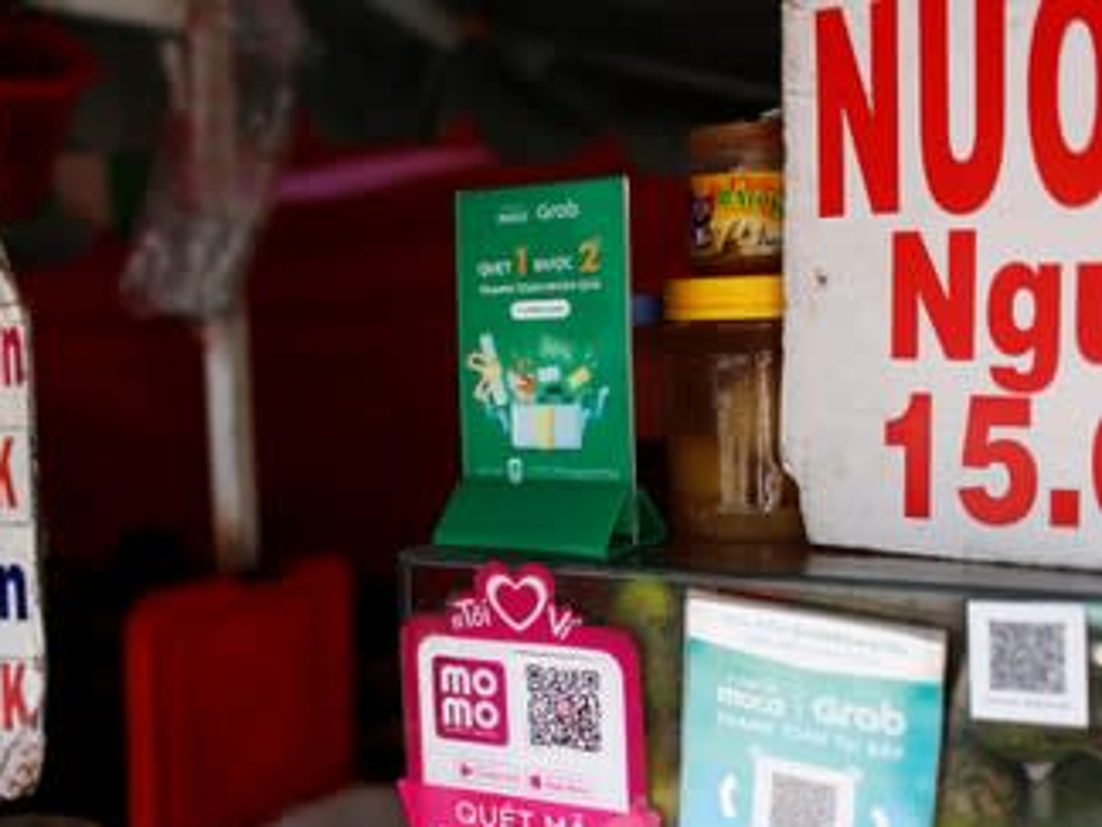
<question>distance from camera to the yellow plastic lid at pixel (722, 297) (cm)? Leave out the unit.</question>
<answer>142.6</answer>
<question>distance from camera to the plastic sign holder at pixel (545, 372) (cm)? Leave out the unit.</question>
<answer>144.0</answer>
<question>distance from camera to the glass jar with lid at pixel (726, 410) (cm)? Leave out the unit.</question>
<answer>145.0</answer>
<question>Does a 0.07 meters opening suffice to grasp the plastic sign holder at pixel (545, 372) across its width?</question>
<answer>Nope</answer>
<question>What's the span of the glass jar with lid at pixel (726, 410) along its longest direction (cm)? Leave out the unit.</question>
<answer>15.1</answer>
